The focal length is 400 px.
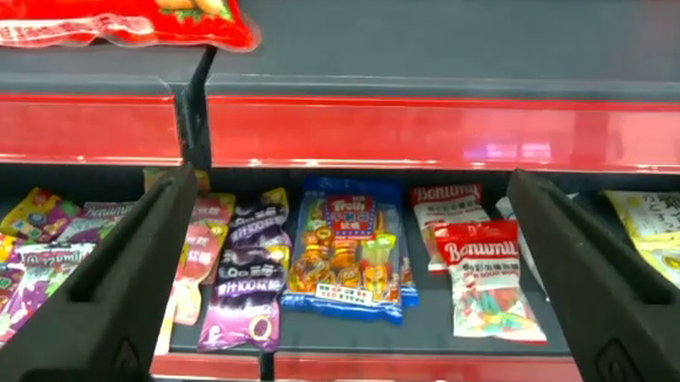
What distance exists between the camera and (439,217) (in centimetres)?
55.2

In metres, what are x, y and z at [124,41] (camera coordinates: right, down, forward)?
(-0.121, -0.084, 0.225)

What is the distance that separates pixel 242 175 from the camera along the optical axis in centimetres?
58.3

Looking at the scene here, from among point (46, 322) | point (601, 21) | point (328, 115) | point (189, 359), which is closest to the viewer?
point (46, 322)

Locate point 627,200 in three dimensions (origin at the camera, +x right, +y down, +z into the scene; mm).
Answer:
(415, 14, 602)

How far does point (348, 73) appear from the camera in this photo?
20.9 cm

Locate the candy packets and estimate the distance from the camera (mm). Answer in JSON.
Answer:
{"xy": [344, 247], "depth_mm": 501}

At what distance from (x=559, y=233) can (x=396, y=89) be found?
4.64 inches

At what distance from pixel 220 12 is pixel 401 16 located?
0.361 feet

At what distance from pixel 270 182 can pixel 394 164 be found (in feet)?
1.28

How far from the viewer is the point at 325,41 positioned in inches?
9.16

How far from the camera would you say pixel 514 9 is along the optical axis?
0.882 ft

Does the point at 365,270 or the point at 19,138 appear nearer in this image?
the point at 19,138

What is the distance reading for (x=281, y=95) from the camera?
0.20 m

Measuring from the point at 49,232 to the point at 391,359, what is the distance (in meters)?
0.47

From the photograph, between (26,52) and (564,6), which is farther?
(564,6)

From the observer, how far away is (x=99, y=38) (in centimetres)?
23.0

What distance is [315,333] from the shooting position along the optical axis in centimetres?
45.3
